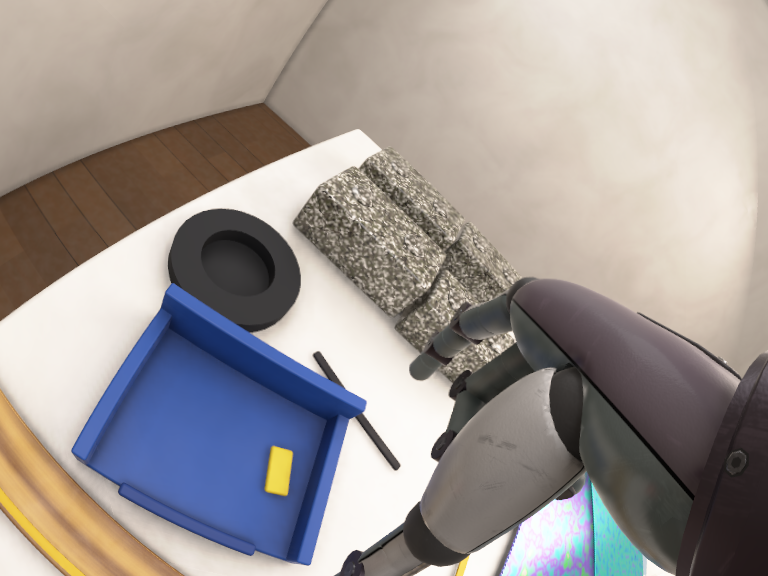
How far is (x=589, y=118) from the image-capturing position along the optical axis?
1.602 metres

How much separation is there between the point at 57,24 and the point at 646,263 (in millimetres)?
2801

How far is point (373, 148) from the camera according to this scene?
1070mm

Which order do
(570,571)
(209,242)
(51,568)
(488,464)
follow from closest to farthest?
(488,464), (51,568), (209,242), (570,571)

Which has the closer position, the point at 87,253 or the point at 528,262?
the point at 87,253

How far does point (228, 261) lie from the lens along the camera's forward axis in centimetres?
56.2

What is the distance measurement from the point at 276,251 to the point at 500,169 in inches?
65.01

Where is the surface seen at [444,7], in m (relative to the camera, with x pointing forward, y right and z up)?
(1.569, 0.305, 1.415)

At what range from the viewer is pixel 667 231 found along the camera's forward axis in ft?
5.573

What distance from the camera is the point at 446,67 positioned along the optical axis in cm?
174.3

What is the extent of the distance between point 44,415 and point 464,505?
0.449 m

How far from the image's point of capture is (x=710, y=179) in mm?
1453

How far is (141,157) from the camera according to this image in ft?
4.632

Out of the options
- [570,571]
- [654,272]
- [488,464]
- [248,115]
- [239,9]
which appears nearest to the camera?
[488,464]

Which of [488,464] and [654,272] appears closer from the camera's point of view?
[488,464]

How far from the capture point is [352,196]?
0.662m

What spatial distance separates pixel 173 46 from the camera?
46.33 inches

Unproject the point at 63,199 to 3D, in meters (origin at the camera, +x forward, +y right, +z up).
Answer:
(1.077, -1.214, 0.335)

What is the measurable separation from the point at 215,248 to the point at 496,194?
175.5 cm

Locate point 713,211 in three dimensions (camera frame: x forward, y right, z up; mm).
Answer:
(1521, 1786, 415)

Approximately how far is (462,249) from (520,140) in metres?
1.277

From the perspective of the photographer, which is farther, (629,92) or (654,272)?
(654,272)

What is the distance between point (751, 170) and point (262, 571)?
248.9 cm
